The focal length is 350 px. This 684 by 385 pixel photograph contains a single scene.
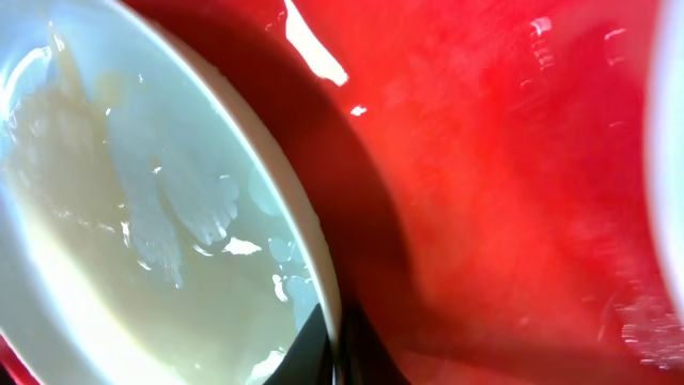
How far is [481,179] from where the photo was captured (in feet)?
0.242

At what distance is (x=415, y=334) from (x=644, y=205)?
2.31 inches

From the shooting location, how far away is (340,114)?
0.082m

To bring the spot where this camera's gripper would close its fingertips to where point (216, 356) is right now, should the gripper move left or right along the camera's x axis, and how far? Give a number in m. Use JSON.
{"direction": "left", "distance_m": 0.045}

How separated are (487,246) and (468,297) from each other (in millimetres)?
15

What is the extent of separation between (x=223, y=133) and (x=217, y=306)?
62 mm

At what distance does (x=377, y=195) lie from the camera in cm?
8.5

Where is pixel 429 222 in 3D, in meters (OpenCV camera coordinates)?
(0.021, 0.007, 0.082)

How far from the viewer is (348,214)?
0.294ft

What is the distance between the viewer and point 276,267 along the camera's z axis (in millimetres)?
102

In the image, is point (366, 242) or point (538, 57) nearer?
point (538, 57)

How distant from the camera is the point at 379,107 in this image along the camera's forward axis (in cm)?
7.8

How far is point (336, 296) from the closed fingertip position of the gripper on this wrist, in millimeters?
7

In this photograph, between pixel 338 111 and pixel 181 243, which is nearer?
pixel 338 111

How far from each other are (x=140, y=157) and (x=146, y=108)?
0.018m

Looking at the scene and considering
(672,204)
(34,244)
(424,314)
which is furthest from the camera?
(34,244)

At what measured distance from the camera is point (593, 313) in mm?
73

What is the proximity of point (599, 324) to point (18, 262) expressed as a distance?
21.7 centimetres

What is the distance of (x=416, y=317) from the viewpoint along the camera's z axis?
91mm

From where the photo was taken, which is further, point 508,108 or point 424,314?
point 424,314

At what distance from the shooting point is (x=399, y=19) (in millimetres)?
70

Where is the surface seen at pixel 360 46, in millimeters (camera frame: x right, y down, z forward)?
(5, -31, 75)

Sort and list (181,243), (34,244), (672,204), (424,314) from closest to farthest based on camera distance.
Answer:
1. (672,204)
2. (424,314)
3. (181,243)
4. (34,244)

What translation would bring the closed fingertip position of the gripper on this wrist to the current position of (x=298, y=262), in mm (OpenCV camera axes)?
(-11, -15, 3)

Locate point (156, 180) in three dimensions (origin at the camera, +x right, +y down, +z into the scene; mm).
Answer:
(-59, -4, 111)

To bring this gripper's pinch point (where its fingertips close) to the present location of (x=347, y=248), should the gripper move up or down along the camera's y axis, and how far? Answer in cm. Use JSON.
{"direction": "up", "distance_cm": 1.9}

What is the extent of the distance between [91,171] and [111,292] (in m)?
0.055
